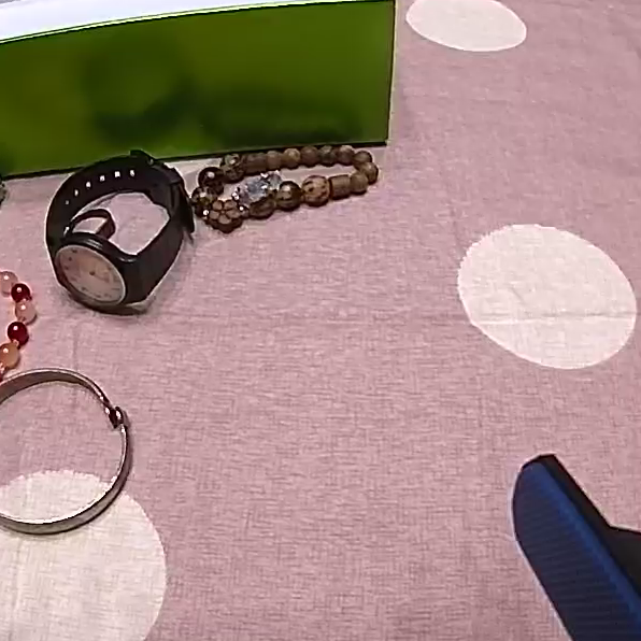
[request] Is the black watch narrow enough to fit between fingers that open to 8 centimeters?
[reply] Yes.
[request] The black watch stays where it is. Does the green box at (185, 16) need to move up or down in the image to get there?
[reply] Down.
